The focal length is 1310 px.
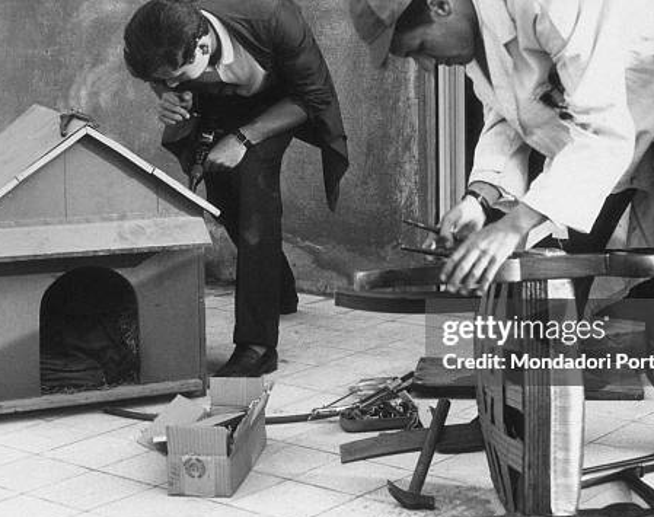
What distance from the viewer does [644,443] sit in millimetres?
4179

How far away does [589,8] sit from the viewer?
2.97m

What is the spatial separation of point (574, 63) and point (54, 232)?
214 cm

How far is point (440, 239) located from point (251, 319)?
1965 millimetres

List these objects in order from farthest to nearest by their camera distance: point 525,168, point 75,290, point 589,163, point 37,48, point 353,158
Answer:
point 37,48 → point 353,158 → point 75,290 → point 525,168 → point 589,163

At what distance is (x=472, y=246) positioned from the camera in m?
2.82

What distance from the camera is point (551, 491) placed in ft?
10.7

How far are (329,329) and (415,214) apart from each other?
0.79m

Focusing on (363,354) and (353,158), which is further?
(353,158)

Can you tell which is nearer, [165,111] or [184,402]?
[184,402]

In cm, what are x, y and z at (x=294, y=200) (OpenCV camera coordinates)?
(-17, -30, 679)

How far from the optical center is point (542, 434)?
10.4 ft

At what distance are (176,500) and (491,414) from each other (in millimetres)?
962

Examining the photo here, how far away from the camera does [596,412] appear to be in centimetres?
452

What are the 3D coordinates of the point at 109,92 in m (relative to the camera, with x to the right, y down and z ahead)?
(-1.24, -0.95, 7.53)

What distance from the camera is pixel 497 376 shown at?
332 centimetres

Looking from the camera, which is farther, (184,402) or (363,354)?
(363,354)

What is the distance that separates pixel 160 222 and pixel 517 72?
179 cm

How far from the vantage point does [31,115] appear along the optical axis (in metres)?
5.30

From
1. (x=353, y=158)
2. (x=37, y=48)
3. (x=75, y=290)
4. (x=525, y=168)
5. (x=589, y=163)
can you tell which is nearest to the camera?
(x=589, y=163)

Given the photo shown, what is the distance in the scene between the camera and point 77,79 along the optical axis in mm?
7742

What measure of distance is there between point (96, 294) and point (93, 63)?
286cm

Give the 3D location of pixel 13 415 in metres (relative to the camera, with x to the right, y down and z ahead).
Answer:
(-1.10, 0.55, 4.66)
